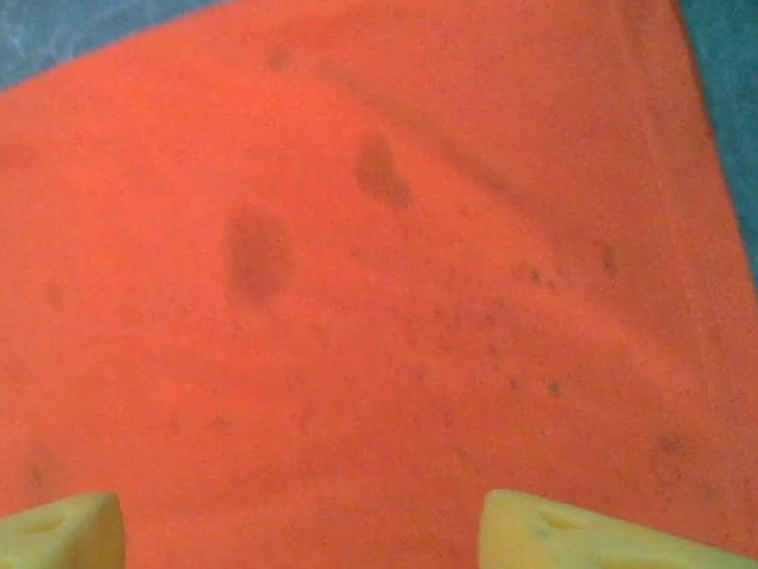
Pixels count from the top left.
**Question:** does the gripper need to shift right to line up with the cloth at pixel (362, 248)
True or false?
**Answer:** True.

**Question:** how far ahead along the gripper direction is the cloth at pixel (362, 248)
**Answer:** Approximately 0.147 meters.

